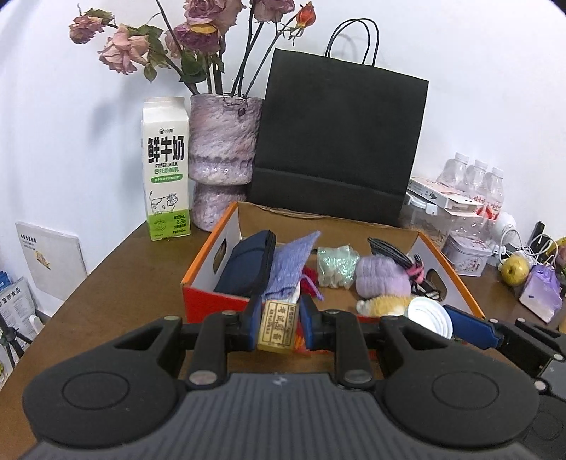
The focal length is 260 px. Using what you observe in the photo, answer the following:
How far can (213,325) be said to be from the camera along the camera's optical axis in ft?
0.292

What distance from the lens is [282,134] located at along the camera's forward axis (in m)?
0.393

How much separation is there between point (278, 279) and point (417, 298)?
16.3 cm

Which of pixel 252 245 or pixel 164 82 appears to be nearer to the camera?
pixel 252 245

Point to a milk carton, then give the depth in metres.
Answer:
[166,170], 0.374 metres

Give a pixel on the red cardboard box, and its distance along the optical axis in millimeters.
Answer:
[201,304], 229 millimeters

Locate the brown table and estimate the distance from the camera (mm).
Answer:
(116, 283), 307 mm

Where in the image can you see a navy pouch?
(247, 265)

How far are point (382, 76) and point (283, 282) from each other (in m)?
0.337

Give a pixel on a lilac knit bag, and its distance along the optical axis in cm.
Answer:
(292, 262), 31.8 cm

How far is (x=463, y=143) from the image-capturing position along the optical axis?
0.459 metres

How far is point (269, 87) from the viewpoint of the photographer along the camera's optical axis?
361mm

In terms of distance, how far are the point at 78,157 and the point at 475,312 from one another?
2.866ft

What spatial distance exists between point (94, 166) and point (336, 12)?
2.179 ft

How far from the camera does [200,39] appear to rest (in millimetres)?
256

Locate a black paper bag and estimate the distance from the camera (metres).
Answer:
(336,141), 0.389 metres

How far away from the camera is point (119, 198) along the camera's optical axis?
0.576 meters

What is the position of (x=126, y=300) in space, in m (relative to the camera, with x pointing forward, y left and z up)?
(0.284, 0.195, -0.081)

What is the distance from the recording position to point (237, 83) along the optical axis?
346 mm

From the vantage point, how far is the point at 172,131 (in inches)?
13.86

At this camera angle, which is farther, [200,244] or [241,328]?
[200,244]

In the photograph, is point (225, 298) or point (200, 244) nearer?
point (225, 298)

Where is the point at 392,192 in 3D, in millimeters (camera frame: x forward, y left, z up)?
(404, -183, 72)
